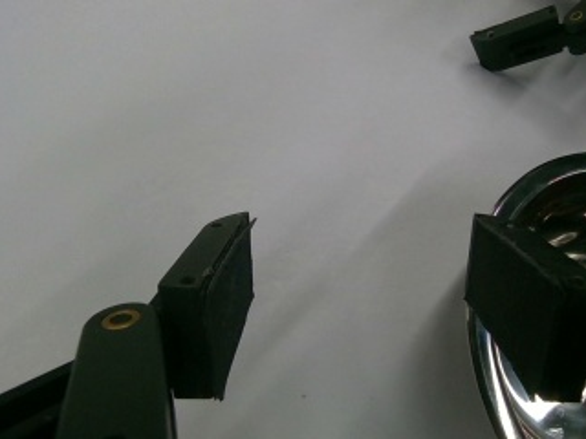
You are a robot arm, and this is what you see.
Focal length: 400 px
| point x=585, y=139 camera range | 198 mm. |
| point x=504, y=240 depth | 83 mm. |
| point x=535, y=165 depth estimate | 190 mm. |
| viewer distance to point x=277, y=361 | 149 mm. |
